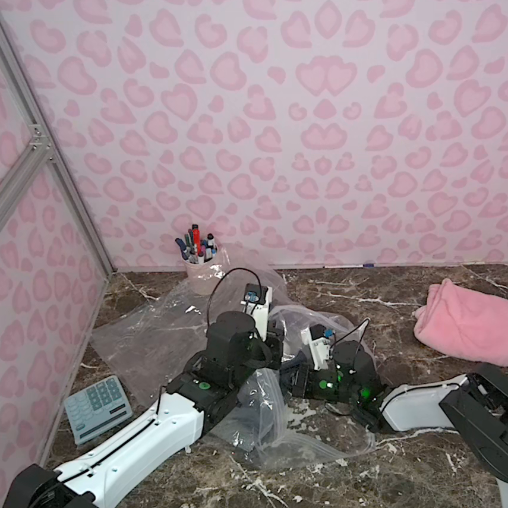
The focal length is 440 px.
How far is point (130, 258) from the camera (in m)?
1.254
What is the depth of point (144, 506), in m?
0.840
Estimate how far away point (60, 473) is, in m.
0.449
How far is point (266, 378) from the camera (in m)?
0.804
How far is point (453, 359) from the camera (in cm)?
104.0
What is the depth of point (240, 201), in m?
1.112
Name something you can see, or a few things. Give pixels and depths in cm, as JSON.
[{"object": "pink fluffy blanket", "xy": [464, 323], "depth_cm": 106.2}, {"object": "pink pen cup", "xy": [204, 277], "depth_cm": 109.3}]
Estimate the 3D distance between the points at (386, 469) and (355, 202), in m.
0.634
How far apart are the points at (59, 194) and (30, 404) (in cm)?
48.0
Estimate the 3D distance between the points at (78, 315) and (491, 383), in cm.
99.5
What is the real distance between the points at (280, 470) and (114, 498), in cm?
46.1
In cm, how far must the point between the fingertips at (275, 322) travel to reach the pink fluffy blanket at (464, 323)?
49.2
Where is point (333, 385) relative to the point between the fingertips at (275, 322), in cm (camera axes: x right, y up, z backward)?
10.9, -11.6, 2.0
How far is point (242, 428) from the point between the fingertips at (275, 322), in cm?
22.8
